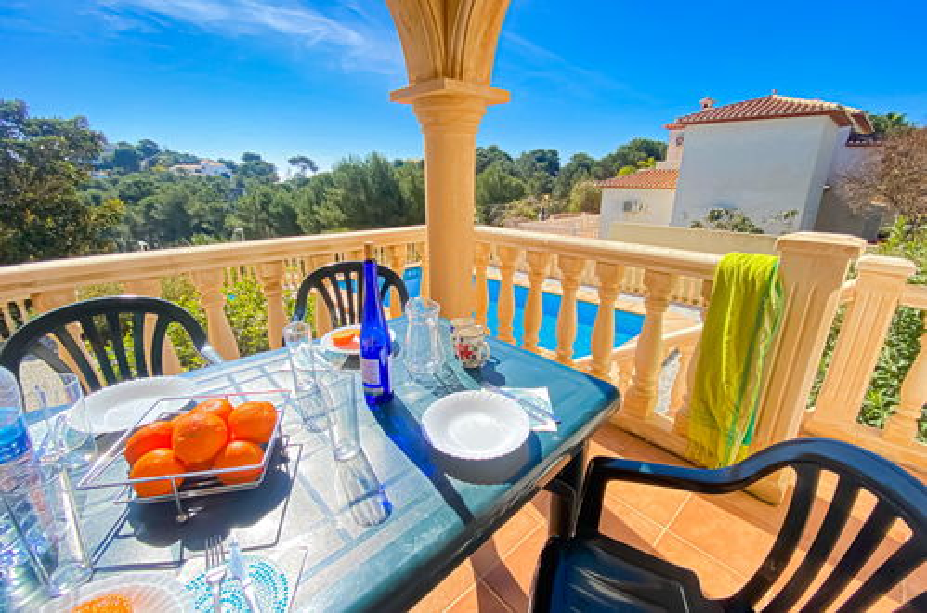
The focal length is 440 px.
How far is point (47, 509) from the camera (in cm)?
52.8
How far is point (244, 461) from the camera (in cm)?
62.0
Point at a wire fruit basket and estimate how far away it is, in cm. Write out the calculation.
Pixel: (188, 480)
Opposite edges: (78, 489), (281, 424)
Span in pixels = sqrt((281 - 78)**2 + (489 - 424)**2) = 213 px
True span ~ 31.1 cm
Distance from the camera = focal length * true span / span in pixels = 440 * 31.1 / 213 = 64.2 cm
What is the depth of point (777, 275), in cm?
116.1
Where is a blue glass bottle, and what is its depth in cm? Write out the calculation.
Pixel: (374, 339)
Opposite edges: (368, 244), (378, 404)
Span in pixels = sqrt((378 - 368)**2 + (404 - 244)**2) = 160 px
True span ~ 30.2 cm
Distance from the camera = focal length * true span / span in pixels = 440 * 30.2 / 160 = 83.0 cm
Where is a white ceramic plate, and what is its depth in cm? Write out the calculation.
Pixel: (132, 402)
Opposite edges: (71, 422), (194, 383)
Span in pixels = sqrt((194 - 71)**2 + (422 - 383)**2) = 129 px
True span ~ 24.0 cm
Distance from the camera = focal length * true span / span in pixels = 440 * 24.0 / 129 = 81.9 cm
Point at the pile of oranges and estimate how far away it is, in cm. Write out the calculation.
Pixel: (201, 444)
Opposite edges: (129, 463), (275, 422)
Span in pixels = sqrt((275 - 129)**2 + (463 - 422)**2) = 152 px
True span ~ 21.5 cm
Distance from the camera = focal length * true span / span in pixels = 440 * 21.5 / 152 = 62.2 cm
